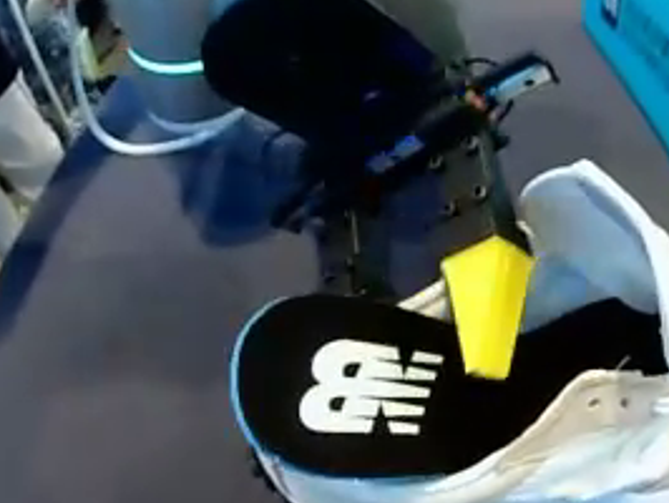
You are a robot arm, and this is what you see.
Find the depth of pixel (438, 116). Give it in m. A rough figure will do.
It's 0.18 m away.
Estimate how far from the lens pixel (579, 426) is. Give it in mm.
162 mm from the camera.
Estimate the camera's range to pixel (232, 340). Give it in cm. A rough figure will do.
Estimated at 34 cm.
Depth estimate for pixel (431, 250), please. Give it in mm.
353 mm, roughly.
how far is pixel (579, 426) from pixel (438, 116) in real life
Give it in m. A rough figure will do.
Straight line: 0.12 m.
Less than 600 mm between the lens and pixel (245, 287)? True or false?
True.
